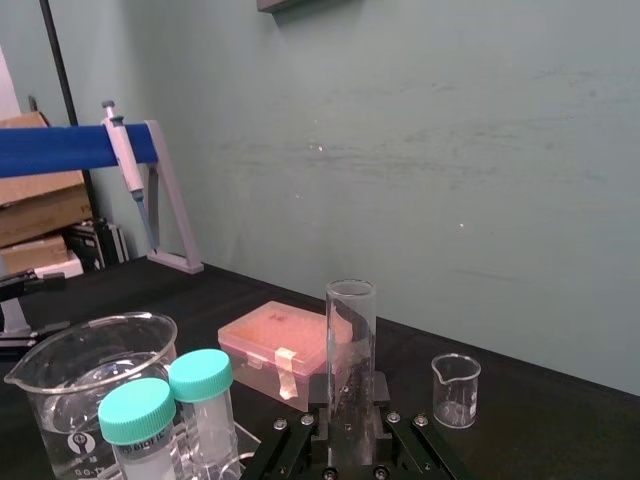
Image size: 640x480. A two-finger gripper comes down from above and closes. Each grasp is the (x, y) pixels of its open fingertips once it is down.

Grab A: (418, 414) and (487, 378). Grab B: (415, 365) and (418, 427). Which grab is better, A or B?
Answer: A

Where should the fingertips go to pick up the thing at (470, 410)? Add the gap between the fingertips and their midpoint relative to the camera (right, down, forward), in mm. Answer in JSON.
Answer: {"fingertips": [[419, 390], [491, 401]], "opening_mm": 60, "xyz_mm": [112, 129, 338]}

